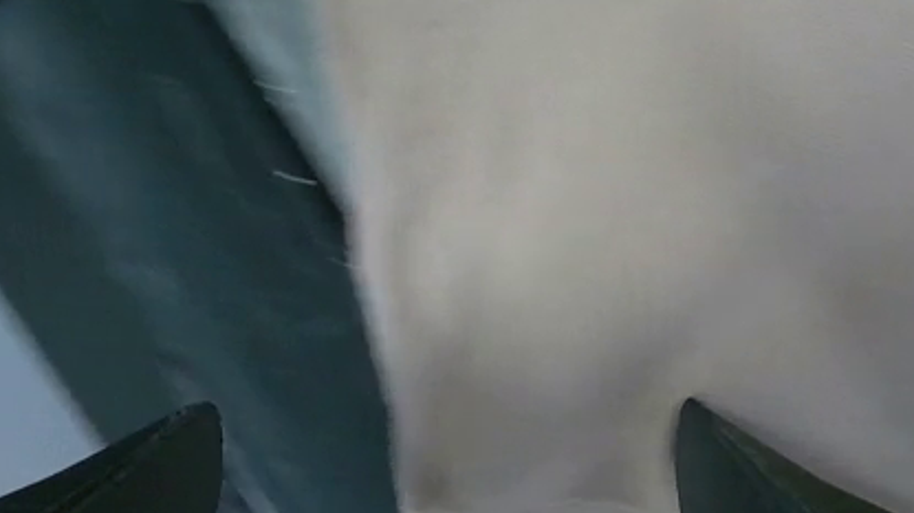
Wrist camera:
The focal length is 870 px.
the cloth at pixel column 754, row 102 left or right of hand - right
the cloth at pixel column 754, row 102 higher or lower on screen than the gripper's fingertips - higher
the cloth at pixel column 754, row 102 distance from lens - 0.123 metres
